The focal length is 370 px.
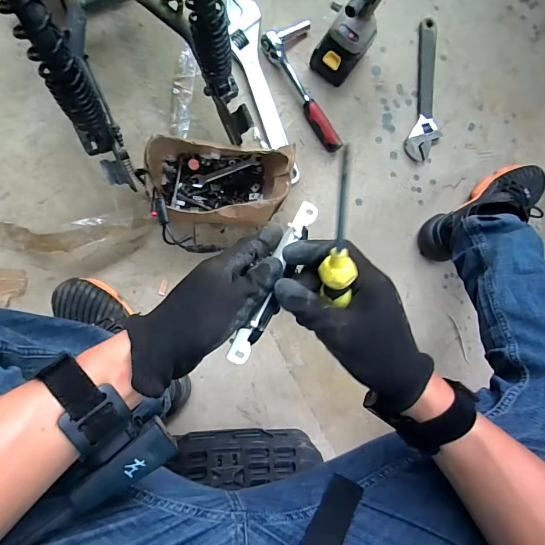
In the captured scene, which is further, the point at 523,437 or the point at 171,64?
the point at 171,64

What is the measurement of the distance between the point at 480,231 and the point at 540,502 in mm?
436

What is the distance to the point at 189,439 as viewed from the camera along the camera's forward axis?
24.25 inches

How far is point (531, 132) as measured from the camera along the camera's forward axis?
2.531ft

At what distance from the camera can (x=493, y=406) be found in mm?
381

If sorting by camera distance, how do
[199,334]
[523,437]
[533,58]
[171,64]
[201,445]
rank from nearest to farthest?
[199,334]
[523,437]
[201,445]
[171,64]
[533,58]

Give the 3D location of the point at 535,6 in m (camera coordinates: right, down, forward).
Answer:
(0.561, -0.567, 0.778)

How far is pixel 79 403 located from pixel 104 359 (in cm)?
3.0

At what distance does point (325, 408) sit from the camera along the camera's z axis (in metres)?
0.676

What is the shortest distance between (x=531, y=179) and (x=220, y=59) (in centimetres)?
58.9

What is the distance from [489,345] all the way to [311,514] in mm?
299

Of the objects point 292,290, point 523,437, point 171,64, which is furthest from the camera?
point 171,64

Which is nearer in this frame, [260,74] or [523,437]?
[523,437]

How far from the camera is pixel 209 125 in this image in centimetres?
66.8

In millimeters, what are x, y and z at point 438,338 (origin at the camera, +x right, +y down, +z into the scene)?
(325, 129, 719)

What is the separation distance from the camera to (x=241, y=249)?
0.323 m

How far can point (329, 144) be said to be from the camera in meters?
0.687

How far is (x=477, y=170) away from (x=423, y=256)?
8.57 inches

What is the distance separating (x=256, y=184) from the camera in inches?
26.33

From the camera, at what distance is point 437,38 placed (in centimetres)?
73.8

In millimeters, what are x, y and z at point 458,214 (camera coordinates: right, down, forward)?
(335, -105, 659)

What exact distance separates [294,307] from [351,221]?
17.77 inches
